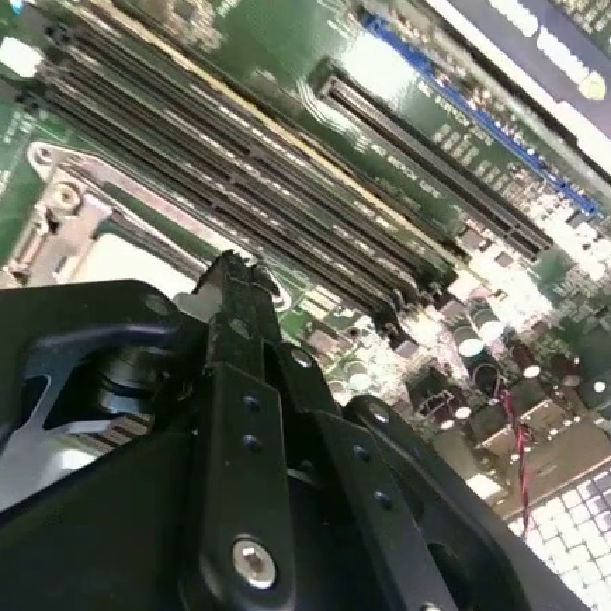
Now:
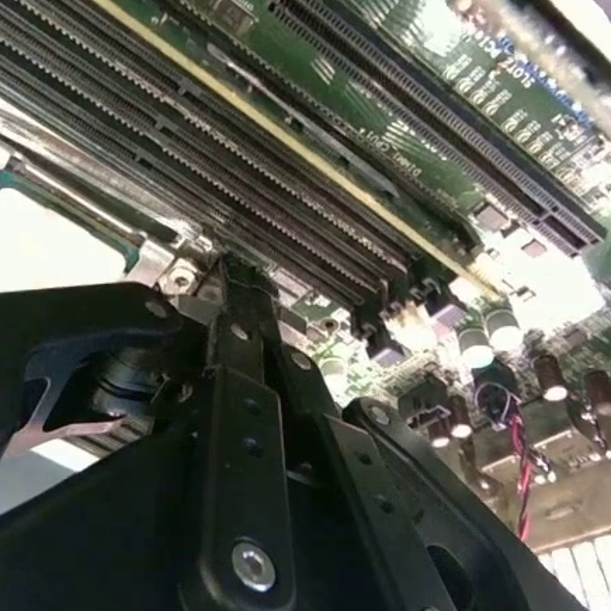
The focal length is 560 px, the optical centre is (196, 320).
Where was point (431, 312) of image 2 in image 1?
[437, 308]
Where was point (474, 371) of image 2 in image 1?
[468, 359]
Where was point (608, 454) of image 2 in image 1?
[576, 419]
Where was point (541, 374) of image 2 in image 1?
[519, 358]
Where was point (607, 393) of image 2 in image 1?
[569, 369]
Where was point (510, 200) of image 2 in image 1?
[486, 221]
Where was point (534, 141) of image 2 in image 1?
[496, 181]
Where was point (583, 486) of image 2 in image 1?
[561, 445]
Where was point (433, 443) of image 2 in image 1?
[440, 426]
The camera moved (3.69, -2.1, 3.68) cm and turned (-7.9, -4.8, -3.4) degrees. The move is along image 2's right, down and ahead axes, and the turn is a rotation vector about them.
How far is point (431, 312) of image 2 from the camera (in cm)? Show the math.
Same point in image 1: (437, 308)
Lens distortion: small
With the camera's turn undone = (437, 308) rotated by (7.9, 4.8, 3.4) degrees = (501, 245)
Parallax in x = 501 - 431 = 70 px
Pixels from centre = 501 - 196 = 305 px
Depth = (focal length * move right - pixels from centre * move ahead) / parallax = (560 * 3.69 - 305 * 3.68) / 70 = (2066.4 - 1122.4) / 70 = 944 / 70 = 13.5 cm
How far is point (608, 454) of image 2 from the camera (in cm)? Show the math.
Same point in image 1: (576, 419)
Lens distortion: too large to triangulate
Depth: about 15.8 cm
